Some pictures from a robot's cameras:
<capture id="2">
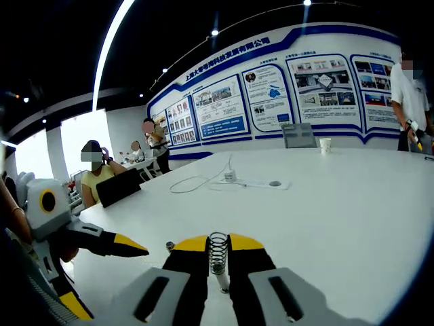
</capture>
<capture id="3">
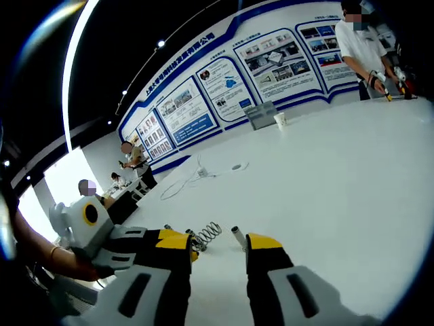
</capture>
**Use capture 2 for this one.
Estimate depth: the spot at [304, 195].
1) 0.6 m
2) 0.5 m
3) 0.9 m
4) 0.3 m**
4) 0.3 m

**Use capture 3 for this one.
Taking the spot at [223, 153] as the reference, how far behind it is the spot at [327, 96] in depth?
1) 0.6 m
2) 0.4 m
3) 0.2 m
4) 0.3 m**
1) 0.6 m

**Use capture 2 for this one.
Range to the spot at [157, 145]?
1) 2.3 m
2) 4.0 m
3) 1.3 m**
1) 2.3 m

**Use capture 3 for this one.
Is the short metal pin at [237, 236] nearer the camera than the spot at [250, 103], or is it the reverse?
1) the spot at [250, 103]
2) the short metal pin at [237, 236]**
2) the short metal pin at [237, 236]

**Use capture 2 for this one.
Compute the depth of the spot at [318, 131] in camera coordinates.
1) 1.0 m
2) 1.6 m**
2) 1.6 m

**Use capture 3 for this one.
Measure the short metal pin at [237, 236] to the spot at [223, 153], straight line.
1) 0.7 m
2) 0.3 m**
1) 0.7 m

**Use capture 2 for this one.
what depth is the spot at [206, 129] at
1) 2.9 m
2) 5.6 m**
1) 2.9 m

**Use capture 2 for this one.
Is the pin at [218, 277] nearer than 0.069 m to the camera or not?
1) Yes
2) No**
2) No

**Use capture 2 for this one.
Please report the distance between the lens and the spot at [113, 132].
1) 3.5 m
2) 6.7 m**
1) 3.5 m

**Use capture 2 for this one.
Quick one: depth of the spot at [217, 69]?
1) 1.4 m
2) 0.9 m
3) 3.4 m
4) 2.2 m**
4) 2.2 m

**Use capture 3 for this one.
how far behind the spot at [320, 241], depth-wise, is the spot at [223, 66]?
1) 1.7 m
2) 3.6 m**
1) 1.7 m

